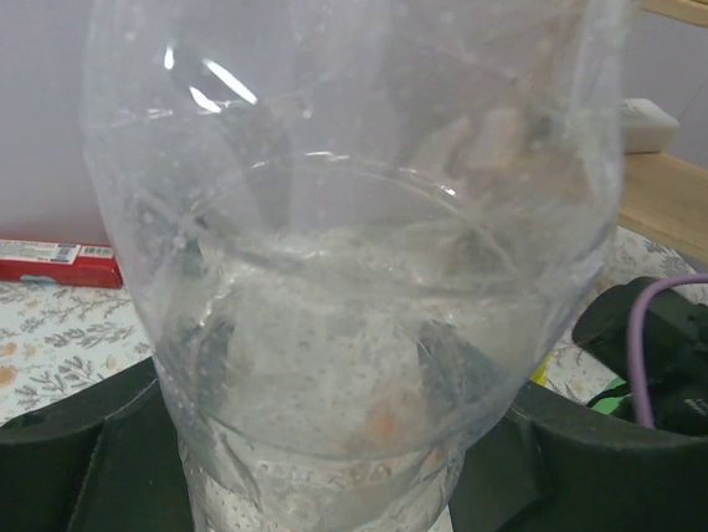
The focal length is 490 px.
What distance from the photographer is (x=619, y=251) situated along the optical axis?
2.908 feet

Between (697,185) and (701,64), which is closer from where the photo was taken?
(697,185)

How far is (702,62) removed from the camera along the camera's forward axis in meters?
0.884

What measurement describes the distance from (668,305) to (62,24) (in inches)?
24.28

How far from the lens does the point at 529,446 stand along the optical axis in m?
0.070

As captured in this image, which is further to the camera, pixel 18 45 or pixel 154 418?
pixel 18 45

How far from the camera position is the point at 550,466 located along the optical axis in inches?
2.49

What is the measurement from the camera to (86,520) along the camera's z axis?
0.062 m

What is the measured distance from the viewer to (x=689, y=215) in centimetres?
60.4

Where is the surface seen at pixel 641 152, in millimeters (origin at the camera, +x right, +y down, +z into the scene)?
(399, -158, 694)

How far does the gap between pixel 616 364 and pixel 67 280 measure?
643 millimetres

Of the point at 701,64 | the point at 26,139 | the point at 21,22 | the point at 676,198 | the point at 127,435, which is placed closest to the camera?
the point at 127,435

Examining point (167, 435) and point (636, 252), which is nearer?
point (167, 435)

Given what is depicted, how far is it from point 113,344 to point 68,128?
0.897ft

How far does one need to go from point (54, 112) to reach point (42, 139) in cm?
4.2

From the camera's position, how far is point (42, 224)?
0.659m

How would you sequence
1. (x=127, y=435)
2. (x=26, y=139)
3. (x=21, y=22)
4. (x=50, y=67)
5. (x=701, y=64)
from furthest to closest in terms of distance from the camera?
1. (x=701, y=64)
2. (x=26, y=139)
3. (x=50, y=67)
4. (x=21, y=22)
5. (x=127, y=435)

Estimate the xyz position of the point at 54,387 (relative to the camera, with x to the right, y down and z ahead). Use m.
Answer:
(-0.351, 0.142, 0.545)

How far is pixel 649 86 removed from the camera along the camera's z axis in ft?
2.917

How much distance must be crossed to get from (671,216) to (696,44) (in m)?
0.456

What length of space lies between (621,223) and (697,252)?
3.31 inches

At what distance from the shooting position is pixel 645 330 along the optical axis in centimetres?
34.0

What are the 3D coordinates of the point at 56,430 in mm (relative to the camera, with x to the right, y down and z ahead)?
(-41, 23, 65)
